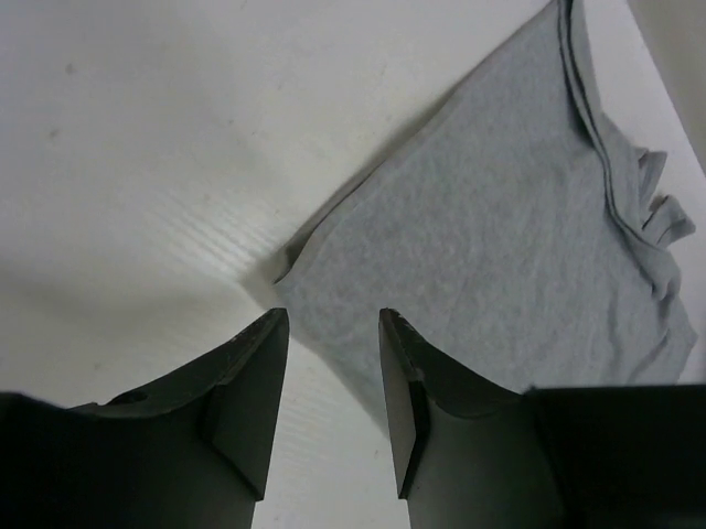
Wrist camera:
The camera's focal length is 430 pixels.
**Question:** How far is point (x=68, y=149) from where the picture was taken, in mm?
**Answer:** 156

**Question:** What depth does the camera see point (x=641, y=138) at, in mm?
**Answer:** 401

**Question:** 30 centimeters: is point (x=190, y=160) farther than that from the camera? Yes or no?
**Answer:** no

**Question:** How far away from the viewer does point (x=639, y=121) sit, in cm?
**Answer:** 39.6

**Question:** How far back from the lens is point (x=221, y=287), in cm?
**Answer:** 19.0

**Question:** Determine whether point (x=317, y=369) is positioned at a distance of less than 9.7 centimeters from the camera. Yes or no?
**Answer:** no

